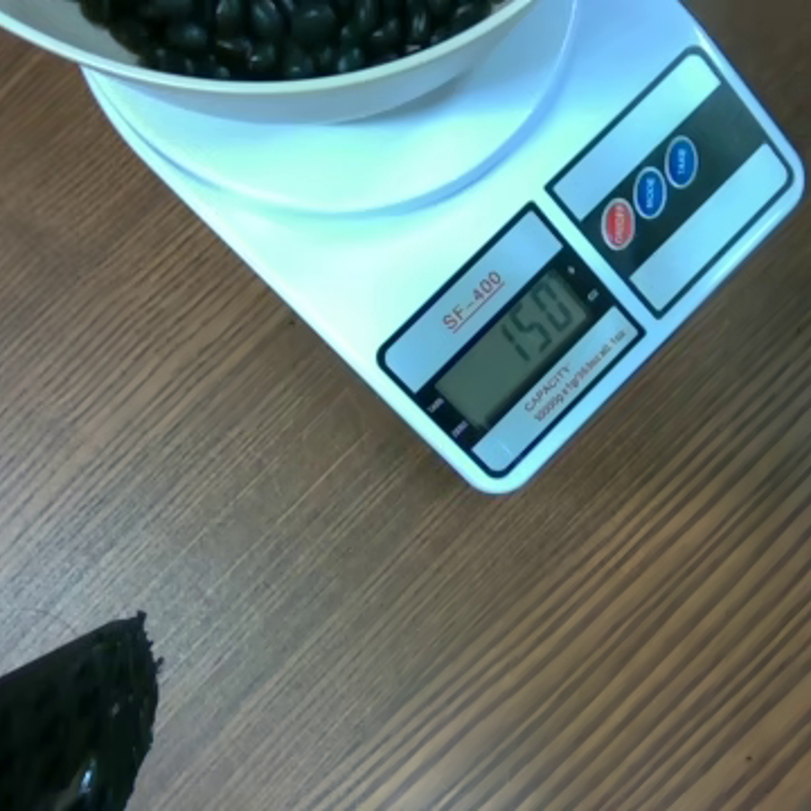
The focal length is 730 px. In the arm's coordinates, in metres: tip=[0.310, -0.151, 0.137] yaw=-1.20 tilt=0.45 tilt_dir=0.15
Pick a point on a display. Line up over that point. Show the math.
Display: at (537, 330)
Where the gripper would land: (460, 500)
Offset right in the picture ≈ 0.023 m
Offset up in the picture ≈ 0.056 m
Picture right, in the arm's axes = (cos(yaw), sin(yaw)) = (cos(-1.20), sin(-1.20)) = (0.362, -0.932)
Picture up, in the arm's axes = (-sin(yaw), cos(yaw)) = (0.932, 0.362)
Move = offset right × picture right + offset up × picture up = 0.023 × (0.362, -0.932) + 0.056 × (0.932, 0.362) = (0.061, -0.001) m
Goal = tip + move = (0.310, -0.151) + (0.061, -0.001) = (0.371, -0.152) m
Length of the move = √(0.061² + (-0.001)²) = 0.061 m
Lined up to begin with (within 0.02 m)? 0.061 ≥ 0.02, so no
